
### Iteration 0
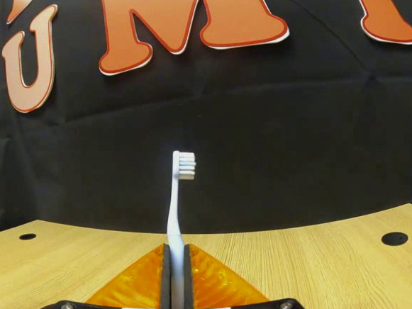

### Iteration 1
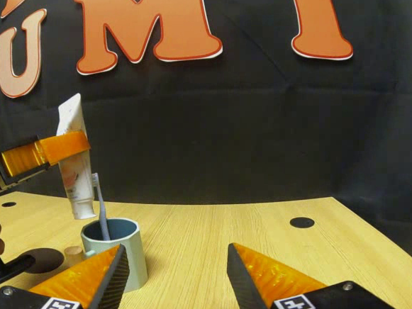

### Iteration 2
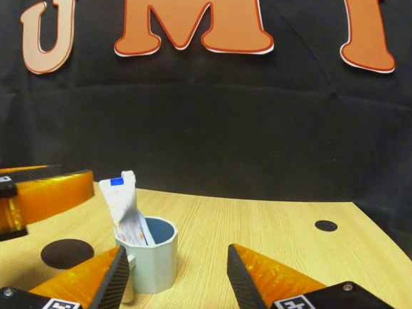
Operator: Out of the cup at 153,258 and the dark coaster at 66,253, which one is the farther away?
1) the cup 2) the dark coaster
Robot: 2)
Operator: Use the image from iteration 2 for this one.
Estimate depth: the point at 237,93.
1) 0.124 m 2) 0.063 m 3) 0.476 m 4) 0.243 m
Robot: 3)
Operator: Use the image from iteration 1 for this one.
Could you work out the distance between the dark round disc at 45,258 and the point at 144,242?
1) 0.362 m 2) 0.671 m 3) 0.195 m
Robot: 3)
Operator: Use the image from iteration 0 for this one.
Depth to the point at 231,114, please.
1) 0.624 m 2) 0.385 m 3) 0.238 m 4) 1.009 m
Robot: 2)
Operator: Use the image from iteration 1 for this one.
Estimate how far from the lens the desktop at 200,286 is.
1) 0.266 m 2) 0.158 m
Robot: 1)
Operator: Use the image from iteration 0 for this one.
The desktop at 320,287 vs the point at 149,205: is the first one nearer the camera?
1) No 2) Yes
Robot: 2)
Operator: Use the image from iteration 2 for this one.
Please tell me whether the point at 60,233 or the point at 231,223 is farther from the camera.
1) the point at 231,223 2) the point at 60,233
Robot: 1)
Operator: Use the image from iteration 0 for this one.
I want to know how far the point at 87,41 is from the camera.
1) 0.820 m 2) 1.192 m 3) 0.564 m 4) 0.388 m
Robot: 4)
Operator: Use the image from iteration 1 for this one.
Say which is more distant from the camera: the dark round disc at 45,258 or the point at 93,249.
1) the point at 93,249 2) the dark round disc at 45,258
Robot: 2)
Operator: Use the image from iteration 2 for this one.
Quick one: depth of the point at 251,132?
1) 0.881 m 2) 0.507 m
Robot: 2)
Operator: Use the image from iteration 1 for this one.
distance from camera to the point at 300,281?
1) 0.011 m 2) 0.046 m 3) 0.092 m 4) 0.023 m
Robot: 3)
